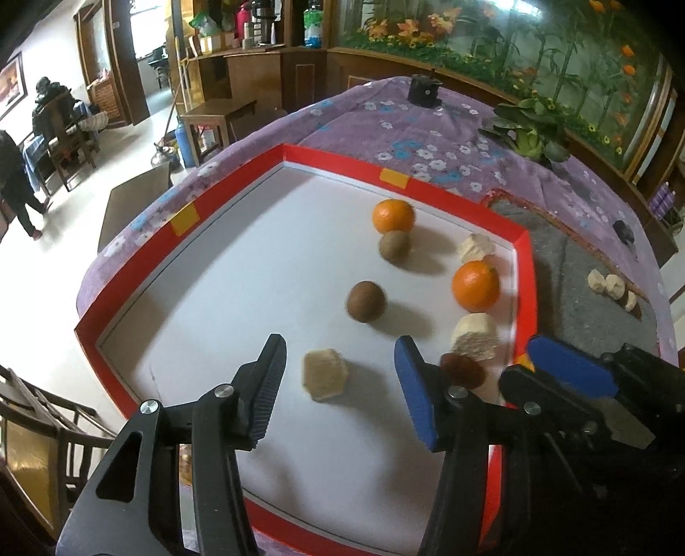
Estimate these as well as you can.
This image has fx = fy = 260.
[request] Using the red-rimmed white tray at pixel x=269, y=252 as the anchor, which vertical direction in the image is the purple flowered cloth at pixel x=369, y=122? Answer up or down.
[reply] Up.
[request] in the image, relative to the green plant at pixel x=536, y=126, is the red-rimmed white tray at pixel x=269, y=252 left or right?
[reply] Left.
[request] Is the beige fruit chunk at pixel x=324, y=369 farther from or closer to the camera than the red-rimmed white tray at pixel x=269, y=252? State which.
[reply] Closer.
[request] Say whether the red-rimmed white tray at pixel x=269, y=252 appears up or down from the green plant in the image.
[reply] Down.
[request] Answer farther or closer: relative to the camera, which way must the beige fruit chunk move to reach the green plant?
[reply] Farther.
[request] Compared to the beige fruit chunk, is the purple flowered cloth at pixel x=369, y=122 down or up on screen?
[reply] Up.
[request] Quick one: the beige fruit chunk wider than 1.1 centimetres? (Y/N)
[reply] Y.
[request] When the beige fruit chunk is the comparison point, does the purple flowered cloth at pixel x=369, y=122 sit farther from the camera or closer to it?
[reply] Farther.
